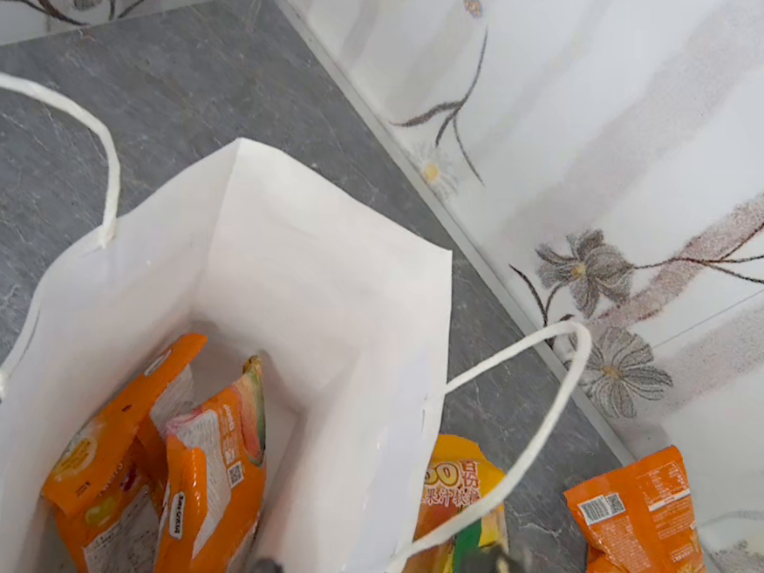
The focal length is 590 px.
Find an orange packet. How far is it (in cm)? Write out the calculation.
Position in the image: (635, 512)
Endpoints: (587, 562), (695, 532)
Apparent size = √((695 − 587)² + (562 − 532)²) = 112 px
Real size ≈ 10.5 cm
Distance from the camera = focal length × real size ÷ apparent size = 590 × 10.5 ÷ 112 = 55.3 cm
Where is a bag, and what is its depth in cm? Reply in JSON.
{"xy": [251, 258], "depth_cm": 30.6}
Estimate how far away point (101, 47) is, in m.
0.597
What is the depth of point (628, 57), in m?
0.492
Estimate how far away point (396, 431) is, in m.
0.252
